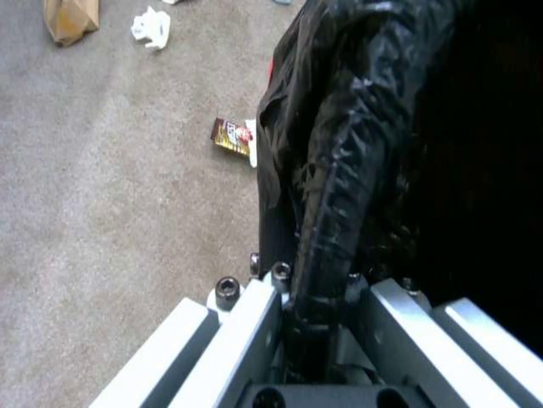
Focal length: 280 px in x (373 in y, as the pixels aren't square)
Between the point at (162,202) and the point at (125,26), which is at greater depth?
The point at (125,26)
Find a small wrapper. Give the pixel, then the depth in cm. Not visible? Then just say absent.
(233,136), 55.8 cm
Estimate the distance from the camera to the point at (185,277). Answer in cm.
Approximately 44.9 cm
